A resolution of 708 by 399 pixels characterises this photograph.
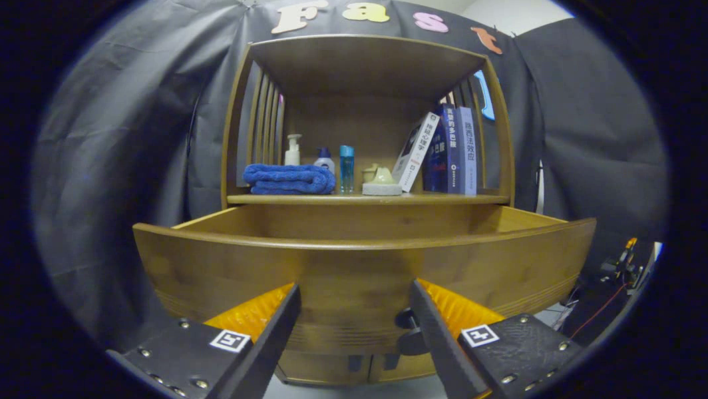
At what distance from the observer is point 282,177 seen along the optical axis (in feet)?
1.26

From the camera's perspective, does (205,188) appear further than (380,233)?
Yes

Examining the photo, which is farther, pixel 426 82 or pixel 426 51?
pixel 426 82

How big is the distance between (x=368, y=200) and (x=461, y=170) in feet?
0.98

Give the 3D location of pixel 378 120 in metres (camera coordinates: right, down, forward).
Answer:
(0.081, -0.302, 0.686)

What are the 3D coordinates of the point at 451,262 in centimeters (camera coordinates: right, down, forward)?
(7.3, 5.4, 14.6)

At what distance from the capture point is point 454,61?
385 mm

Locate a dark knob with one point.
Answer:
[405, 318]

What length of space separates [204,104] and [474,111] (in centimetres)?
90.2

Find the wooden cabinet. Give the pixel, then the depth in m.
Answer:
[363, 88], 0.606 m

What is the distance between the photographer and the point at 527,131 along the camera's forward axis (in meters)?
0.77

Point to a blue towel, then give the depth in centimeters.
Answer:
[288, 179], 38.7 centimeters

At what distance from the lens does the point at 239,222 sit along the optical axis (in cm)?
33.7

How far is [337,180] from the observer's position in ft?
2.20

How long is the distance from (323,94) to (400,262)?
0.70 m

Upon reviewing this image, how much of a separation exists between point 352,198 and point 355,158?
1.237 ft

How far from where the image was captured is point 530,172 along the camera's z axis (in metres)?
0.80

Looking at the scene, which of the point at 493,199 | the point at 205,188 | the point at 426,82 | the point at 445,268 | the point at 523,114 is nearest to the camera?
the point at 445,268

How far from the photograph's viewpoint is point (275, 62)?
1.354ft

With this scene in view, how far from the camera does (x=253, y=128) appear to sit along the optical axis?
1.397ft
